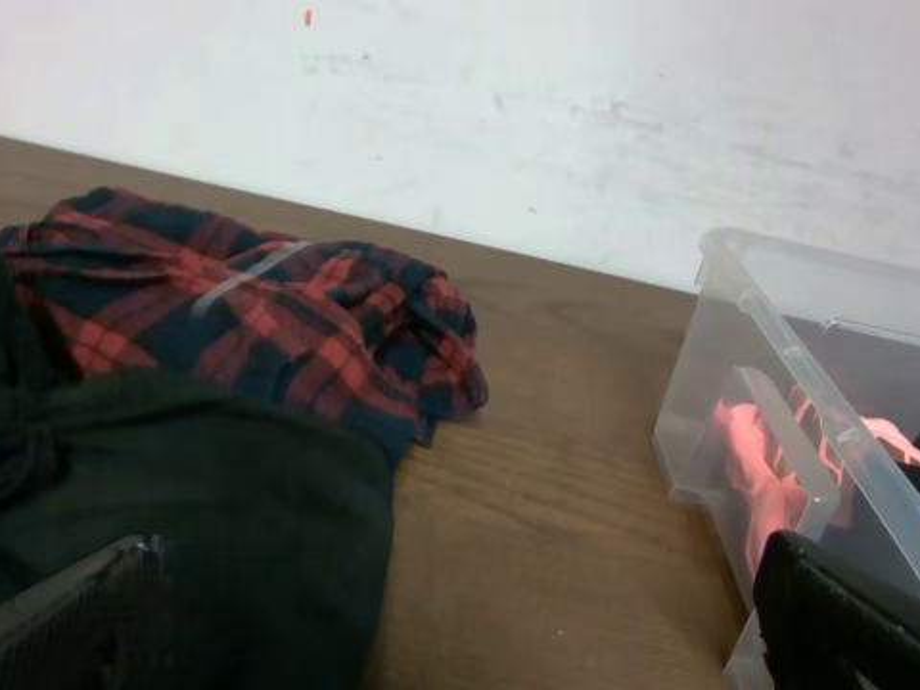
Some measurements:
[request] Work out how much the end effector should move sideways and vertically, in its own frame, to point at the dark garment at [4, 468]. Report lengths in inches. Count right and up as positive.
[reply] -5.9, -2.3
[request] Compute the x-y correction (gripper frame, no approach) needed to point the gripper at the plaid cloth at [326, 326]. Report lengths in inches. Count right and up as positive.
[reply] -2.4, -2.3
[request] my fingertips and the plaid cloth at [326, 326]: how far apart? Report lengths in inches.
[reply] 9.2
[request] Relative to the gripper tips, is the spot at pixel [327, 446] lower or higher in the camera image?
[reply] higher
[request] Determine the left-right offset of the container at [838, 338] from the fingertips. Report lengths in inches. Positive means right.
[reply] 9.5
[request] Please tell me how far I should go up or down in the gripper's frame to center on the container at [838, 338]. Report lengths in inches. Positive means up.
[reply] -3.6
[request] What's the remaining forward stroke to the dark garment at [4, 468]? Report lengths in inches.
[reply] 3.9
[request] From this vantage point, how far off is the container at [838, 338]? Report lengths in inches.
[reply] 15.0
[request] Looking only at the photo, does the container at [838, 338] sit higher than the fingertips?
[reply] yes
